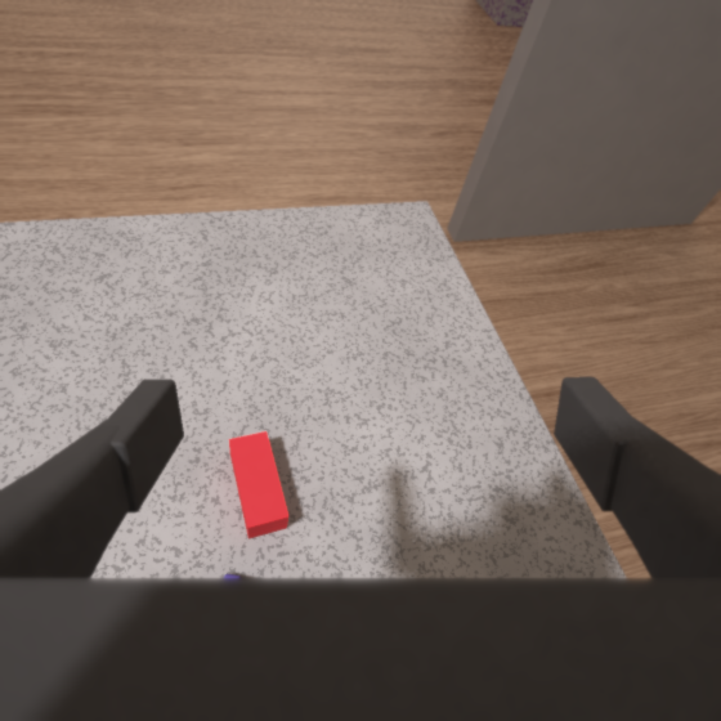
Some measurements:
Distance, please: fingertips to the block at column 258, row 484. Report lengths in m. Answer: 0.230 m
Work out how much the end effector should move sideways and vertically to point at the spot at column 111, row 567. Report lengths in m. Answer: 0.156 m to the left / 0.179 m down
How much space is there between your fingertips and the spot at column 470, row 543? Report lengths in m. Answer: 0.271 m
